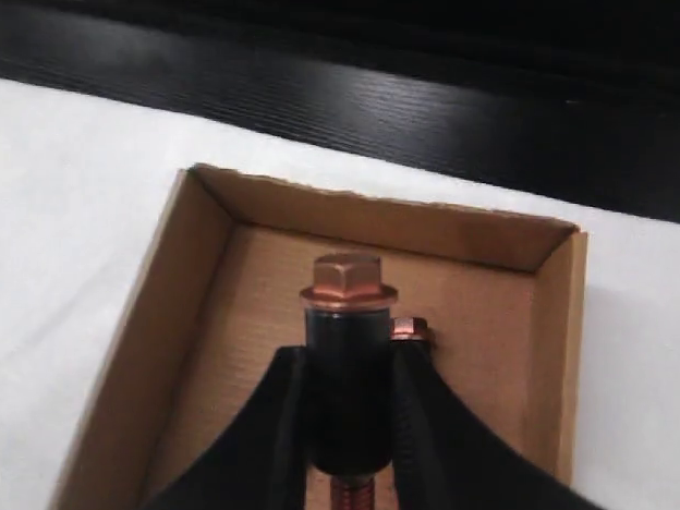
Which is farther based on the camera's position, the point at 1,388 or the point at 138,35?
the point at 138,35

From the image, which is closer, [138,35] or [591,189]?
[591,189]

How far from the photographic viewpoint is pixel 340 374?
105 mm

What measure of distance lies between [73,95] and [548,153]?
0.952 ft

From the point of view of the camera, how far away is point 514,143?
0.968ft

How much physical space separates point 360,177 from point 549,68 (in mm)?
134

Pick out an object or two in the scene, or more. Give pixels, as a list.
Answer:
- box [124,354]

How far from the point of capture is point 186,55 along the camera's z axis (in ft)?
1.146

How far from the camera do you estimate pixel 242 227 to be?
0.952 ft

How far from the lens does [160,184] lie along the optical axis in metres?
0.300

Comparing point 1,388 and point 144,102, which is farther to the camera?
point 144,102

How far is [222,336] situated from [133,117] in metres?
0.152

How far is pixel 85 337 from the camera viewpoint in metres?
0.264

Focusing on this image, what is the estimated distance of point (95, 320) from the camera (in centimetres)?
26.7

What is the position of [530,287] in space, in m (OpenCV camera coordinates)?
(0.093, 0.016, 0.262)

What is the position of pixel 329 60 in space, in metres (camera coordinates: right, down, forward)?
(-0.007, -0.123, 0.335)

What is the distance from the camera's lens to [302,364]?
0.377ft

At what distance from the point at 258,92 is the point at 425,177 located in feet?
0.391
